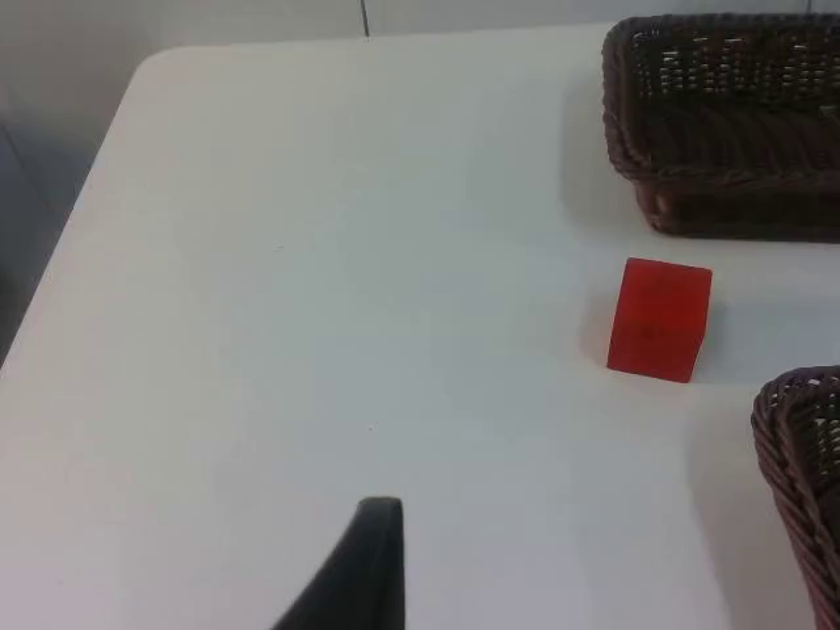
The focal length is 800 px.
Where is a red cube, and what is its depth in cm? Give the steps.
Position in the image: (659, 319)
Opposite edges: (651, 375), (669, 262)
Apparent span = sqrt((669 - 651)^2 + (375 - 262)^2) = 114 px
True span ≈ 6.7 cm
Depth = focal length * true span / apparent span = 800 * 6.7 / 114 = 47.0 cm
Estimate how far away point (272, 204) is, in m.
0.608
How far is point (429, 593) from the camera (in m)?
0.407
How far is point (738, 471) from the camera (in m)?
0.438
